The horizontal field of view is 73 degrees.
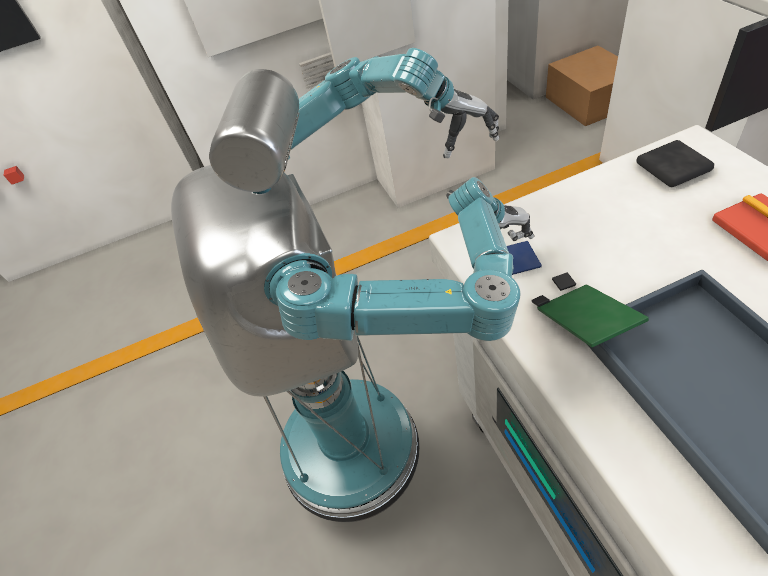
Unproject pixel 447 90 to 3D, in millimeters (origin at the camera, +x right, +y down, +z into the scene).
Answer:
(125, -388, 1021)

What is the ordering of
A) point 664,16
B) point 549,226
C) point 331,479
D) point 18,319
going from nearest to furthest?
point 549,226
point 331,479
point 664,16
point 18,319

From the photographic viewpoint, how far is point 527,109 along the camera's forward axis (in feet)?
10.61

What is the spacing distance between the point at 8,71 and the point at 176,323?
1319 mm

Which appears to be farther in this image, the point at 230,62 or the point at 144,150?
the point at 144,150

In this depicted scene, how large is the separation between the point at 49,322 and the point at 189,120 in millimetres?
1298

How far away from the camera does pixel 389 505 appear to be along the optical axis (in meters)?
1.65

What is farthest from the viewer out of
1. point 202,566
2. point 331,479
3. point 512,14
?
point 512,14

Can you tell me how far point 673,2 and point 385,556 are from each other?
2292mm

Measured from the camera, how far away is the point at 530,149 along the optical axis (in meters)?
2.97

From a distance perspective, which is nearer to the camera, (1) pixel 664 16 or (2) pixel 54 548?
(2) pixel 54 548

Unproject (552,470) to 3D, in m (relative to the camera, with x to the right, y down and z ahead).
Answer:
(0.390, 0.423, 1.203)

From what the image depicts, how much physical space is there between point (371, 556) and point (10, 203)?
248.1cm

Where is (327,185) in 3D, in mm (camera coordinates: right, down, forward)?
(-317, -575, 2916)

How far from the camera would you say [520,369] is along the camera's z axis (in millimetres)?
1098

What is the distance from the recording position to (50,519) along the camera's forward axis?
198.5 centimetres

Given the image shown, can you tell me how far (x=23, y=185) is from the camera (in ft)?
8.63

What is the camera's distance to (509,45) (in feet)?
10.82

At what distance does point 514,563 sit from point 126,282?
7.586 ft

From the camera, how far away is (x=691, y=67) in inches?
80.35

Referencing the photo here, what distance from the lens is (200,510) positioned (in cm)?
191.4

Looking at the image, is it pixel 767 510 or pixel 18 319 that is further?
pixel 18 319

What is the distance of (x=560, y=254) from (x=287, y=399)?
1.34m
